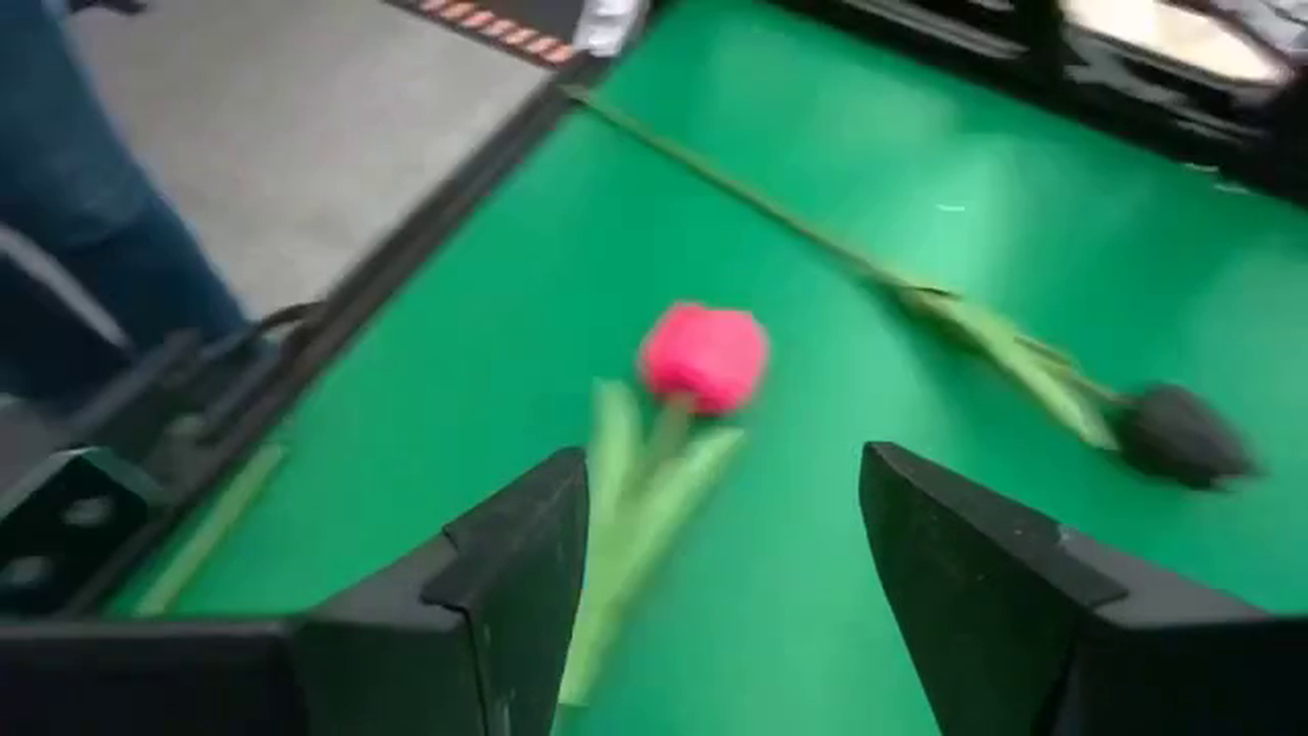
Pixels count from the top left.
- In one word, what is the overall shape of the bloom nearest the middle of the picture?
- Round
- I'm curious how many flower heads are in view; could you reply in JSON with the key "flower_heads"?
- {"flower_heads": 2}
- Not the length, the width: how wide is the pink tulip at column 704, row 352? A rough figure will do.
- ~5 cm
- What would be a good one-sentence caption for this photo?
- A pink tulip and a dark tulip lie on a green surface in front of a black gripper.
